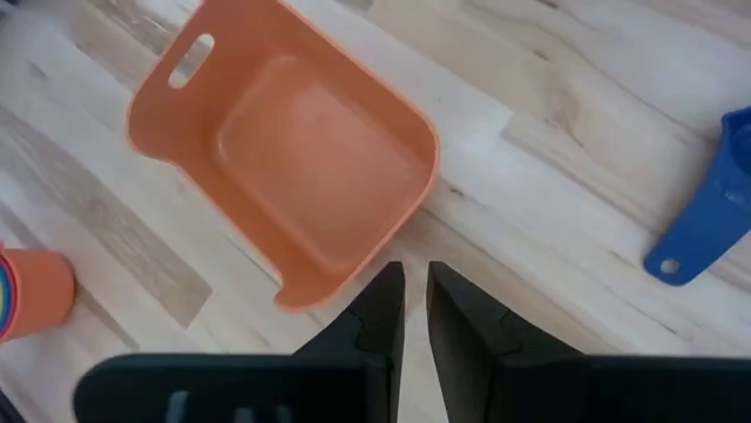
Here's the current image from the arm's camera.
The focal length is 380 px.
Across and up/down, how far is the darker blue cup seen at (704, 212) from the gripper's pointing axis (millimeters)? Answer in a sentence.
Move 192 millimeters right and 26 millimeters down.
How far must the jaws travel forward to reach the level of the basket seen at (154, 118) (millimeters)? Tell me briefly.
The basket seen at (154, 118): 190 millimeters.
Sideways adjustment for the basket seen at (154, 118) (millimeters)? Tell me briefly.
About 179 millimeters left.
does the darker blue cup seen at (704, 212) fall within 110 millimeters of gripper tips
No
